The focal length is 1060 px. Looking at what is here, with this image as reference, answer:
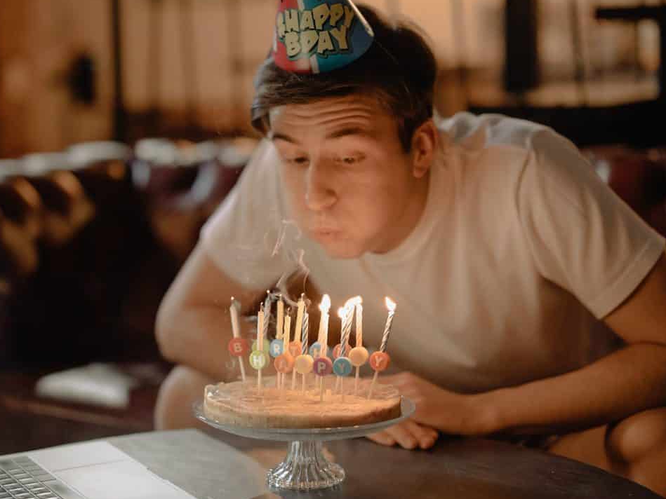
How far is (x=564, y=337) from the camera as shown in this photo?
176 centimetres

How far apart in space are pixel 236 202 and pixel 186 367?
305 mm

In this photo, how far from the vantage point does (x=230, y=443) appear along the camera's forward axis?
1.45 m

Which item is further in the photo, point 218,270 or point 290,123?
point 218,270

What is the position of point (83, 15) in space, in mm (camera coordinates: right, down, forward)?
(-1374, -1287, 5768)

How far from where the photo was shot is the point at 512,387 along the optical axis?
166 centimetres

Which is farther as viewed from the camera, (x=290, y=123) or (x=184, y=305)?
(x=184, y=305)

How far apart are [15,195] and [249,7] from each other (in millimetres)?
3154

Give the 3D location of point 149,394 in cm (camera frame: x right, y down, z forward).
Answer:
(-40, 31, 229)

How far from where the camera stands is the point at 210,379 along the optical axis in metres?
1.78

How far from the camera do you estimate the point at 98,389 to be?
235 cm

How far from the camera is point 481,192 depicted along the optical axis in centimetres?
168

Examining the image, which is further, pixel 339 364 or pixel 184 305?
pixel 184 305

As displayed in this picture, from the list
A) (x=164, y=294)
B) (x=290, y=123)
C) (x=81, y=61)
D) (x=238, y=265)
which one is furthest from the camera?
(x=81, y=61)

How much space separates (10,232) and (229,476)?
1490 mm

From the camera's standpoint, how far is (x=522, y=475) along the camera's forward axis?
1271 mm

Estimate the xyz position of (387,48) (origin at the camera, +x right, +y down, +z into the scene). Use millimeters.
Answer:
(81, -301, 1571)

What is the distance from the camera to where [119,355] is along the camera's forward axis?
2739 millimetres

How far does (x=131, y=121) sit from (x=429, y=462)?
484cm

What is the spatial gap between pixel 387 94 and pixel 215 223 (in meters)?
0.48

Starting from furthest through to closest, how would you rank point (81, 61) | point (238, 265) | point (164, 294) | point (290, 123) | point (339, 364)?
point (81, 61) → point (164, 294) → point (238, 265) → point (290, 123) → point (339, 364)

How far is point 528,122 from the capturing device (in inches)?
67.5

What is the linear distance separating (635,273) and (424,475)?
452 millimetres
